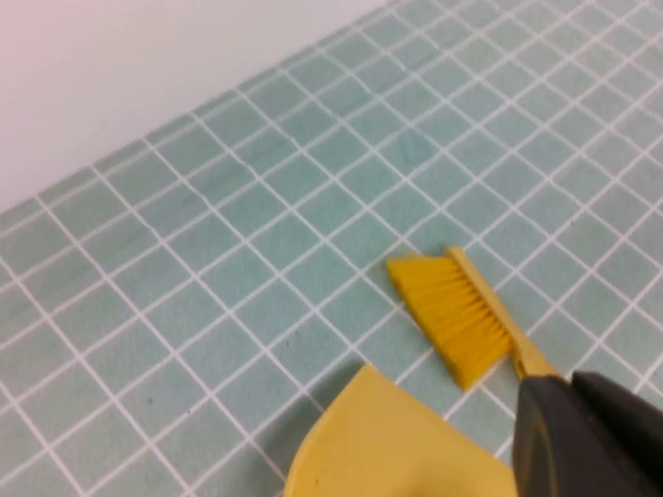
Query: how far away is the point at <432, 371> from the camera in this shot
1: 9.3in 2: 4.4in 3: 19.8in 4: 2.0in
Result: 3
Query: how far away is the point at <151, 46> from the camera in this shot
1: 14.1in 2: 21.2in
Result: 2
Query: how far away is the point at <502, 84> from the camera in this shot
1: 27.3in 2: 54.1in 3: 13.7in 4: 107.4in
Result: 1
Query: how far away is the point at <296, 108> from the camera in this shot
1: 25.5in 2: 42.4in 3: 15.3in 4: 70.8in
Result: 1
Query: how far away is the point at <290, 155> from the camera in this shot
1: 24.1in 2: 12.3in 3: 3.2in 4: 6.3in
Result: 1
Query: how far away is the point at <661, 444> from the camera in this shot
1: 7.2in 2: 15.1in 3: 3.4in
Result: 3
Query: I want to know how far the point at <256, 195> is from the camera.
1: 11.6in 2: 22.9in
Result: 2
